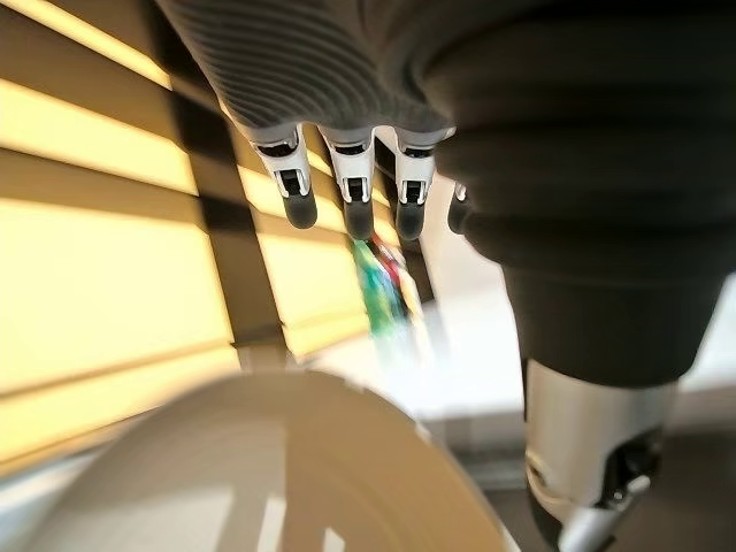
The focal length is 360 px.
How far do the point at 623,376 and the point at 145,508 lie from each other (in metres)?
0.131

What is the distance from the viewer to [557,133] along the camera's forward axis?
0.167 ft

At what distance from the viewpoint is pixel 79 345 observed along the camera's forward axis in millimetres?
160

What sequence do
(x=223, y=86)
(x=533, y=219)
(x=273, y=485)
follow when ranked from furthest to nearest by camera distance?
(x=273, y=485) → (x=223, y=86) → (x=533, y=219)

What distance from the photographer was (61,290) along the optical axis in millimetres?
158

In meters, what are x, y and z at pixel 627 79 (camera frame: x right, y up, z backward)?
(0.032, 0.028, -0.046)

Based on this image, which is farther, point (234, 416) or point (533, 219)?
point (234, 416)

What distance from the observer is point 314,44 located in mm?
69

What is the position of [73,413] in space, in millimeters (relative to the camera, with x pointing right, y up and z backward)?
(-126, -49, -149)

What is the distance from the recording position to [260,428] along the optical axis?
140 millimetres

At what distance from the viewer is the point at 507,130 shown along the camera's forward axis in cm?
5.5

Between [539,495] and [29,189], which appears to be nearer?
[539,495]

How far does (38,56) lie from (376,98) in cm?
19.5

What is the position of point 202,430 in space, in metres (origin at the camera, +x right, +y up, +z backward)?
(-0.045, -0.035, -0.095)

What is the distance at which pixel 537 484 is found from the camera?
0.277 feet

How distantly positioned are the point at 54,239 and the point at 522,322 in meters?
0.196

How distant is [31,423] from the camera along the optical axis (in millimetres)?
135

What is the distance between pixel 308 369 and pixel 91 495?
0.079 meters

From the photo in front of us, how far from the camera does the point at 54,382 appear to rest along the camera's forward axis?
147mm

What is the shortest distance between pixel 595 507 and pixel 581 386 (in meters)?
0.034

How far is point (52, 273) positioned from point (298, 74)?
152 mm

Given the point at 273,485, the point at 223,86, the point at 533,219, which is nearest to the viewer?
the point at 533,219

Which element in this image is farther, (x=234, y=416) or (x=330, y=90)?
(x=234, y=416)
